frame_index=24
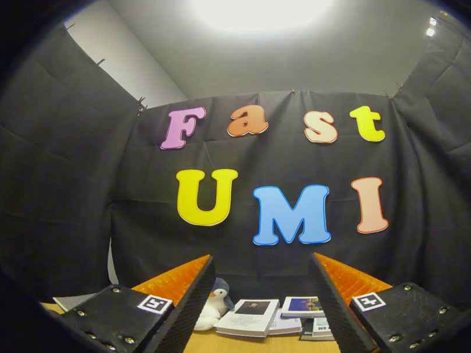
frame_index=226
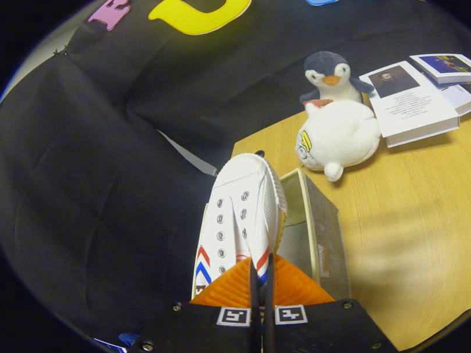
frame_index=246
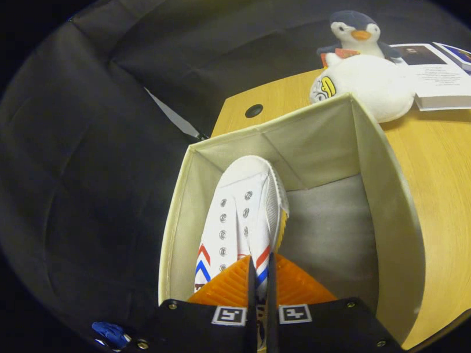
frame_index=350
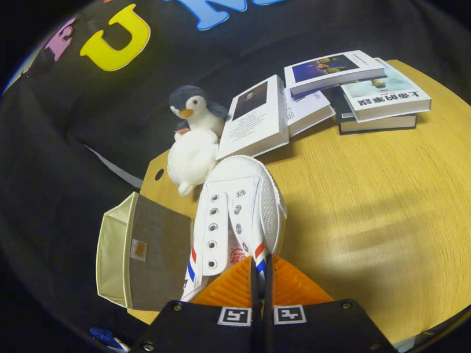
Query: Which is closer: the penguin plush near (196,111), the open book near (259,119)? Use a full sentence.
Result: In the depth comparison of the penguin plush near (196,111) and the open book near (259,119), the closer one is the open book.
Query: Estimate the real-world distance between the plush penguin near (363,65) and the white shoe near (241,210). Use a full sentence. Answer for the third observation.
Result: The distance of the plush penguin near (363,65) from the white shoe near (241,210) is about 12.1 in.
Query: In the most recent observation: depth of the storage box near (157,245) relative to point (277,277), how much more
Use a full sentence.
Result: The depth gap between point (277,277) and the farther storage box near (157,245) is 8.7 in.
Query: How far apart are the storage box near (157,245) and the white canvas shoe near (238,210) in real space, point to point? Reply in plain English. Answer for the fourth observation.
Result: Straight-line distance, the storage box near (157,245) to the white canvas shoe near (238,210): 10.3 in.
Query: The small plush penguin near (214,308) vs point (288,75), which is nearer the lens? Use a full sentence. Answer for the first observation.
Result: Looking at the small plush penguin near (214,308) and point (288,75), what sits nearer the lens is the small plush penguin near (214,308).
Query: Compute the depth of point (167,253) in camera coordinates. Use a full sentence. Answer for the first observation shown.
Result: The z-distance from the camera to point (167,253) is 34.0 in.
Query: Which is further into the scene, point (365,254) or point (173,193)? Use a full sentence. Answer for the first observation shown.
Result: Comparing how far point (365,254) and point (173,193) are from the camera, the farther is point (173,193).
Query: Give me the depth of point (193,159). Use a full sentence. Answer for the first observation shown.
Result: The distance from the camera to point (193,159) is 40.5 in.
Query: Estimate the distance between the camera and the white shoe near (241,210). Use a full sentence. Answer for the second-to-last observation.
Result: The white shoe near (241,210) lies at roughly 6.2 in from the camera.
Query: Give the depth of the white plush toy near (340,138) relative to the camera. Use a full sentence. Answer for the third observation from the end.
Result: Relative to the camera, the white plush toy near (340,138) sits at a depth of 11.7 in.
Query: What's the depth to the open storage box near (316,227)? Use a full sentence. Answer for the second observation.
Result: The open storage box near (316,227) appears at a camera distance of 7.1 in.
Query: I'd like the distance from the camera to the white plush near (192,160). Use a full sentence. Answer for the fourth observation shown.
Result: The camera sees the white plush near (192,160) at a depth of 17.1 in.
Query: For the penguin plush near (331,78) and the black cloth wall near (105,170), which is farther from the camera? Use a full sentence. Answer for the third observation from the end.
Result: Of the penguin plush near (331,78) and the black cloth wall near (105,170), the more remote from the camera is the black cloth wall.
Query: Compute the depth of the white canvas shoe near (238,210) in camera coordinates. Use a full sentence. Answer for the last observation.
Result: The camera is separated from the white canvas shoe near (238,210) by 6.0 in.
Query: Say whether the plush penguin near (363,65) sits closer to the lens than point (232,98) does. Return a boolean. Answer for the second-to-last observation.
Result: true
